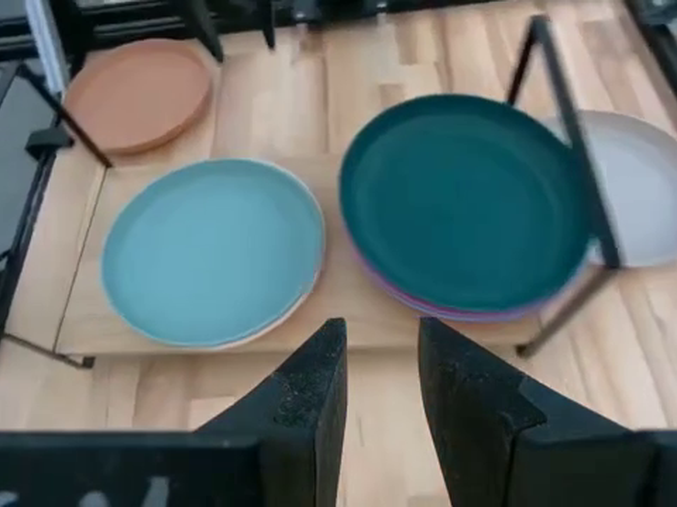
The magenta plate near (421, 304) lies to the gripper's right.
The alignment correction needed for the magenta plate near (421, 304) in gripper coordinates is 1.7 in right and 3.6 in down.
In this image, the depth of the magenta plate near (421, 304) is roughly 13.0 in.
